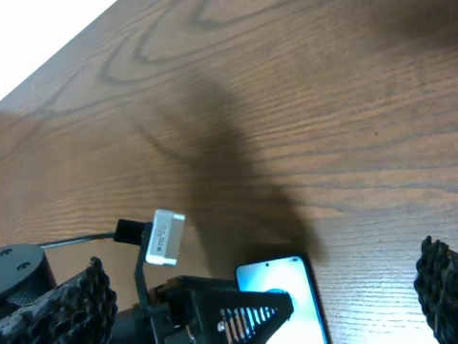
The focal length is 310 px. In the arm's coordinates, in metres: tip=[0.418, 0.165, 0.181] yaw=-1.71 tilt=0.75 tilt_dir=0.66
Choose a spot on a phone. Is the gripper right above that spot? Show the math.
Phone: at (279, 275)
Going straight down, the gripper lands at: (384, 227)
Error right in the image ≈ -0.095 m
Error up in the image ≈ -0.052 m
Image right, in the arm's axes = (cos(yaw), sin(yaw)) = (cos(-1.71), sin(-1.71)) = (-0.139, -0.990)
Image up, in the arm's axes = (-sin(yaw), cos(yaw)) = (0.990, -0.139)
Move = error right × image right + error up × image up = -0.095 × (-0.139, -0.990) + (-0.052) × (0.990, -0.139) = (-0.038, 0.101) m
New position = tip + move = (0.418, 0.165) + (-0.038, 0.101) = (0.380, 0.266) m
Distance to move = √((-0.038)² + 0.101²) = 0.108 m
Lined up (within 0.02 m)? 0.108 ≥ 0.02, so no
